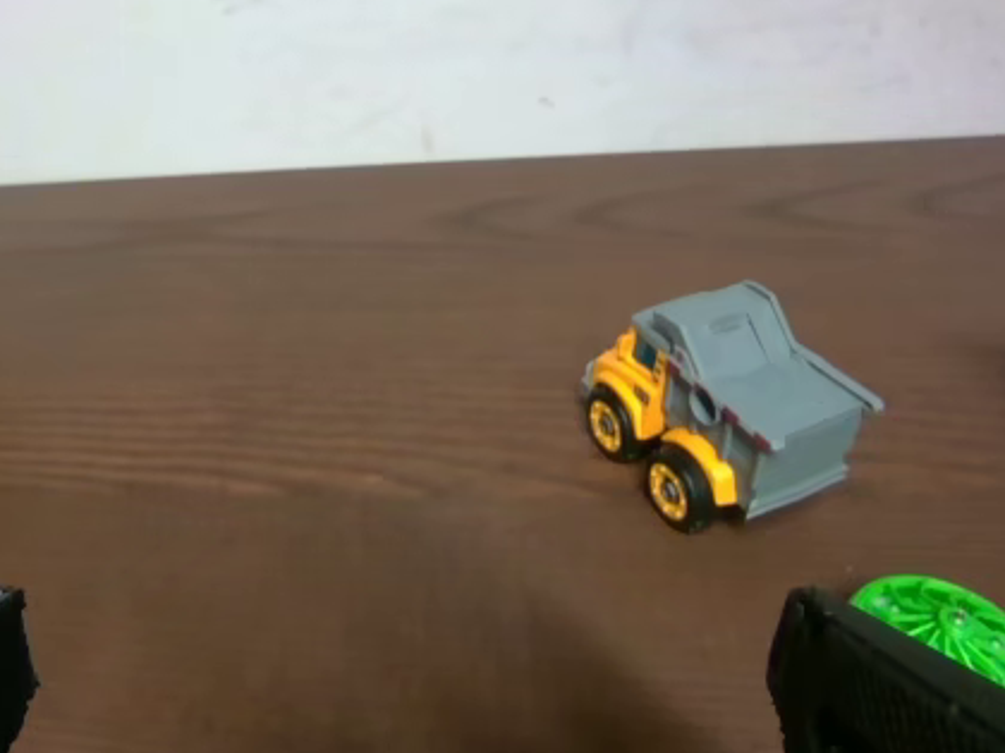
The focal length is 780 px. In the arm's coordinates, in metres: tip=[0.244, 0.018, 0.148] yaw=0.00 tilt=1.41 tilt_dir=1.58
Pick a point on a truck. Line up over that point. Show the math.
Truck: at (723, 402)
Spot straight below the gripper: below the picture
Error right in the picture ≈ 0.108 m
Error up in the picture ≈ 0.148 m
Picture right, in the arm's axes = (cos(yaw), sin(yaw)) = (cos(0.00), sin(0.00)) = (1.000, 0.000)
Picture up, in the arm's axes = (-sin(yaw), cos(yaw)) = (0.000, 1.000)
Move = error right × picture right + error up × picture up = 0.108 × (1.000, 0.000) + 0.148 × (0.000, 1.000) = (0.108, 0.148) m
Goal = tip + move = (0.244, 0.018) + (0.108, 0.148) = (0.352, 0.166) m
Length of the move = √(0.108² + 0.148²) = 0.183 m
Lined up already (within 0.02 m)? 0.183 ≥ 0.02, so no
